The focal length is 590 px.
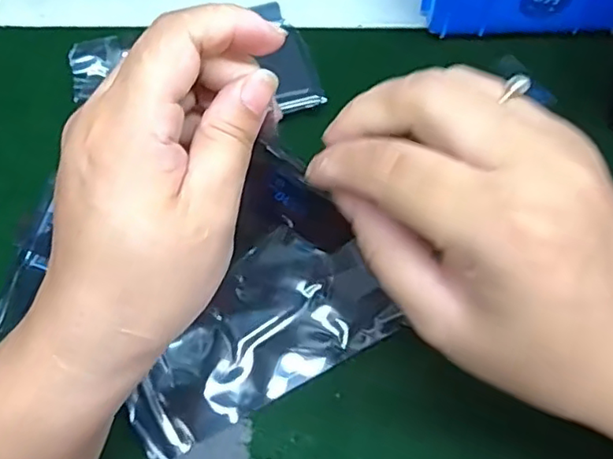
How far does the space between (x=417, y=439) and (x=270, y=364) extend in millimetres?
75

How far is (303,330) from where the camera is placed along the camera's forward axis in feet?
0.988

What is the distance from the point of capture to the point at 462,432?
0.927ft

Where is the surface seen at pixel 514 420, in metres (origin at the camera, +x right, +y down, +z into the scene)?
(0.092, 0.083, 0.280)

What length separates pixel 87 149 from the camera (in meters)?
0.171

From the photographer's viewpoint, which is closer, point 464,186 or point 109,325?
point 464,186

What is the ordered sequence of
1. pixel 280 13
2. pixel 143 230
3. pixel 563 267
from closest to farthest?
pixel 563 267
pixel 143 230
pixel 280 13

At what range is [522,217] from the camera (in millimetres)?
149

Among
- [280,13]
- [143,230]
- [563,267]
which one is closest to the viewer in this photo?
[563,267]

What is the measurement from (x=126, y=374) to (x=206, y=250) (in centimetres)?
4.9

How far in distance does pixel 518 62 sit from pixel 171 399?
0.921 ft

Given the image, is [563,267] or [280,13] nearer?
[563,267]

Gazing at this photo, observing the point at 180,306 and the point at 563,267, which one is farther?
the point at 180,306

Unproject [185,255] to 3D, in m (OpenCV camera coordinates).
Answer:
(-0.036, 0.007, 0.179)

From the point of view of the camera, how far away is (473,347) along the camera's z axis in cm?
17.4

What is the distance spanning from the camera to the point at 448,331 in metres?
0.176

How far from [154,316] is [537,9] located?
284 millimetres

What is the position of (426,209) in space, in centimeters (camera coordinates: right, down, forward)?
(3.2, -0.6, 15.7)

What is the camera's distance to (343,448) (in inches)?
11.31

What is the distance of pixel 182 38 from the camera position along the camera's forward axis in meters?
0.172

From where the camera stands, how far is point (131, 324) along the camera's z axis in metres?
0.180

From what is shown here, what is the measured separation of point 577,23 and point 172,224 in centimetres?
29.1
